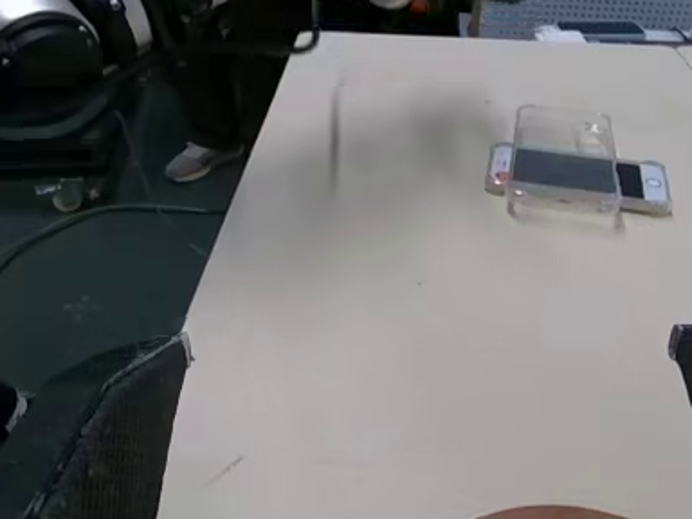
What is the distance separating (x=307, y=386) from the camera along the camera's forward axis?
1.067 feet

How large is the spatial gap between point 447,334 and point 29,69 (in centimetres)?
23.1

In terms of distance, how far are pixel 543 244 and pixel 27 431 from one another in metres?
0.38

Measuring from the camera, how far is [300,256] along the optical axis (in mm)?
407

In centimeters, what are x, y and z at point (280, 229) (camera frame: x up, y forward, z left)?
(1.7, 42.8, 3.9)

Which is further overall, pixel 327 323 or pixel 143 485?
pixel 327 323

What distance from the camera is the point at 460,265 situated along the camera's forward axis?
15.85 inches

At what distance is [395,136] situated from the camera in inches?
20.56

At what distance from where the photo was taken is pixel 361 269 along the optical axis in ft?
1.31

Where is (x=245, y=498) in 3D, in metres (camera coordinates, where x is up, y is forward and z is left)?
(-0.094, 0.277, 0.039)

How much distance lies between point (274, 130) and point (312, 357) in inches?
9.37

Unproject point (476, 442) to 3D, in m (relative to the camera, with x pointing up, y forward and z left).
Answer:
(-0.078, 0.298, -0.056)

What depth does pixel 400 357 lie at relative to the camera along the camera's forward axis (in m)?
0.34

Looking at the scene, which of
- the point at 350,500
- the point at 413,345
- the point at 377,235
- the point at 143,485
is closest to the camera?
the point at 143,485

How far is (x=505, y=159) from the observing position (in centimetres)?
47.6

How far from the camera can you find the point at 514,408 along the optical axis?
314 mm

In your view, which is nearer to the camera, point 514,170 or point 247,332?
point 247,332

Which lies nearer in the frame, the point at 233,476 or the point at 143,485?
the point at 143,485

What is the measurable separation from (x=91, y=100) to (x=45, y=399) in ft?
1.02

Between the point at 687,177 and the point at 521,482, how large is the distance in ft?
0.97

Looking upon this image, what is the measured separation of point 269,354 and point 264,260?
0.08m

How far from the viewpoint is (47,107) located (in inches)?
13.73

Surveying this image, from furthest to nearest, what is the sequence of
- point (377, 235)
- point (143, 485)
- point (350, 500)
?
1. point (377, 235)
2. point (350, 500)
3. point (143, 485)
